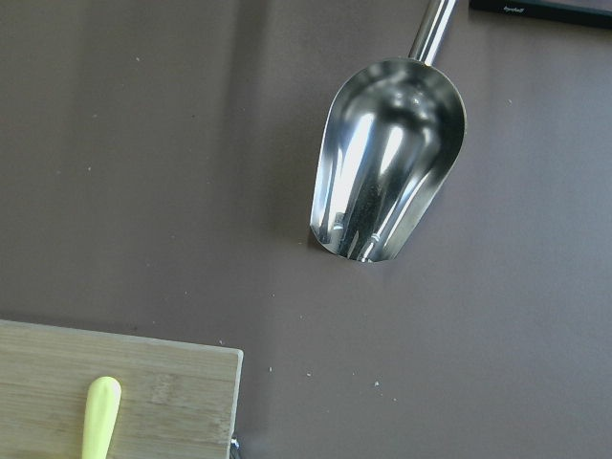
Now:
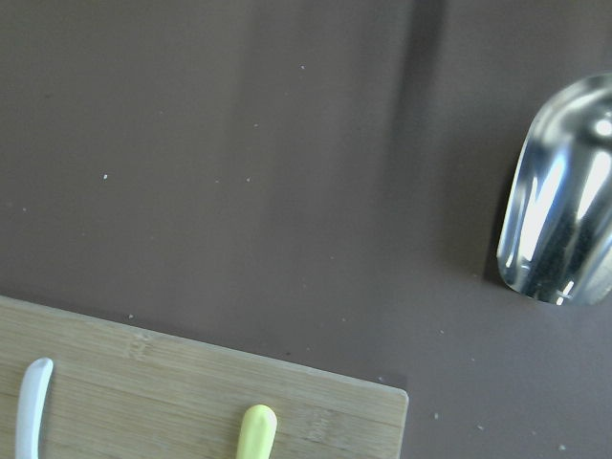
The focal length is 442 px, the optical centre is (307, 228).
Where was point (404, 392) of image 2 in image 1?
[240, 351]
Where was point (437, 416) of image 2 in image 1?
[271, 369]
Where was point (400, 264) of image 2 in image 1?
[235, 237]
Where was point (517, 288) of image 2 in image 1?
[333, 250]
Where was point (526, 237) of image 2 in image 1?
[336, 203]
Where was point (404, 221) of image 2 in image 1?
[237, 198]
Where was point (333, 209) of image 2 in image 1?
[172, 192]
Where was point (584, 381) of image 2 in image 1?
[395, 326]
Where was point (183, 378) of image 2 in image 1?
[30, 359]
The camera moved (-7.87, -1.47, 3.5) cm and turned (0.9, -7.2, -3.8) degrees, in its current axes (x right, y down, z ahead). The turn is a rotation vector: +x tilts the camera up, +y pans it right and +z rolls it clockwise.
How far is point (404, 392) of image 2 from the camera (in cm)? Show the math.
In image 1: (240, 351)
Lens distortion: small
Without the rotation = (240, 351) rotated by (-0.9, 7.2, 3.8) degrees = (288, 354)
Shift in x = 288 - 404 = -116 px
Pixels from centre = 288 - 307 = -19 px
Depth = (focal length * move right - pixels from centre * move ahead) / shift = (442 * (-7.87) - (-19) * 3.5) / (-116) = (-3478.54 - (-66.5)) / (-116) = -3412.04 / (-116) = 29.4 cm
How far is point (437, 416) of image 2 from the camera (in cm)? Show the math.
In image 1: (271, 369)
Lens distortion: small
Without the rotation = (271, 369) rotated by (-0.9, 7.2, 3.8) degrees = (317, 375)
Shift in x = 317 - 437 = -120 px
Pixels from centre = 317 - 307 = 10 px
Depth = (focal length * move right - pixels from centre * move ahead) / shift = (442 * (-7.87) - 10 * 3.5) / (-120) = (-3478.54 - 35) / (-120) = -3513.54 / (-120) = 29.3 cm
